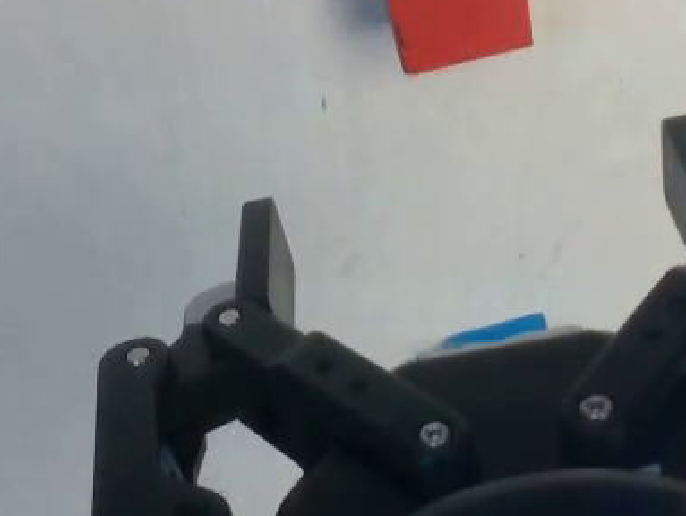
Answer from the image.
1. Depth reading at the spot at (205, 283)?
around 51.7 centimeters
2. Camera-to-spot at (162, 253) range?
around 50.6 centimeters
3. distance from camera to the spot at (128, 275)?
around 51.2 centimeters
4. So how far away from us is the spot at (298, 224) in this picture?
around 50.2 centimeters
